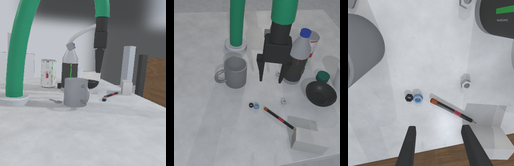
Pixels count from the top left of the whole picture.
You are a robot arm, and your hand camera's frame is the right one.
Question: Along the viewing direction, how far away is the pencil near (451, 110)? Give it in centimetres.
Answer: About 21.4 centimetres.

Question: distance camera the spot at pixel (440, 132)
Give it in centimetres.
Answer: About 26.0 centimetres.

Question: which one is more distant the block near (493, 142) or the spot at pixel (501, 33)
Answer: Looks like the block near (493, 142).

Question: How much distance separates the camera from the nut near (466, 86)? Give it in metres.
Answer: About 0.194 metres from the camera.

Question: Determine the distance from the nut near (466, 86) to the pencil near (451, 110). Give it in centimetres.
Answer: 5.7 centimetres or so.

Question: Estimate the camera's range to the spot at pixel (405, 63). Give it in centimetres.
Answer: About 17.2 centimetres.

